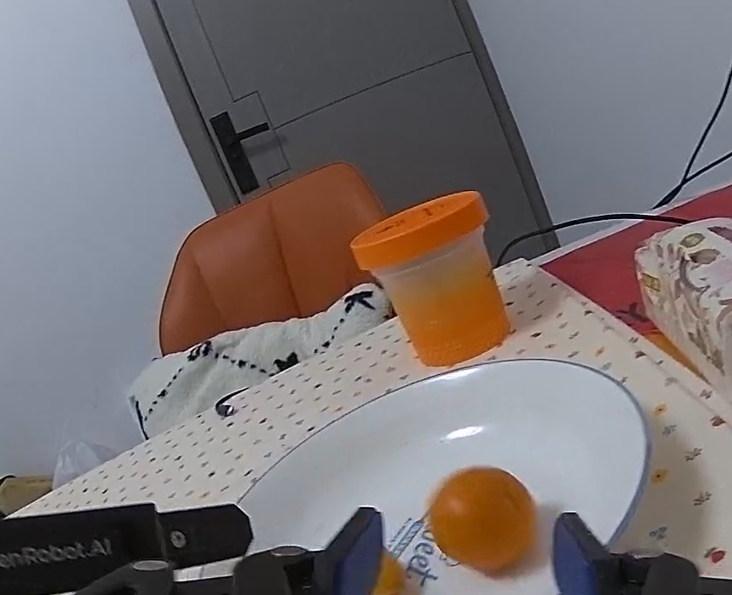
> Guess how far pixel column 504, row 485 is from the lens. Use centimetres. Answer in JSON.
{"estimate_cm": 21.9}
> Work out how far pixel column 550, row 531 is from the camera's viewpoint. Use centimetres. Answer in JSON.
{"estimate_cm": 23.3}
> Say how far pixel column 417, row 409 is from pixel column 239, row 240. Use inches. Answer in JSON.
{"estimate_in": 30.9}
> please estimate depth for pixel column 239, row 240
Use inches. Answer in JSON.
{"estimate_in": 42.0}
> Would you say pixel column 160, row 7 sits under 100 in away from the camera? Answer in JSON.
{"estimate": true}
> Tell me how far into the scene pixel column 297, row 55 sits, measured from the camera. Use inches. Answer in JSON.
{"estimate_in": 65.4}
